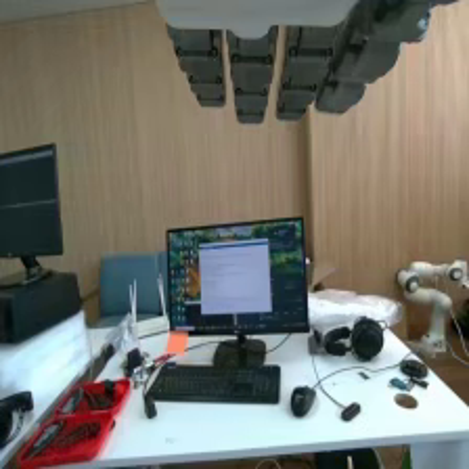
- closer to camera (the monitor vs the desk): desk
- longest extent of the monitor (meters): 0.549
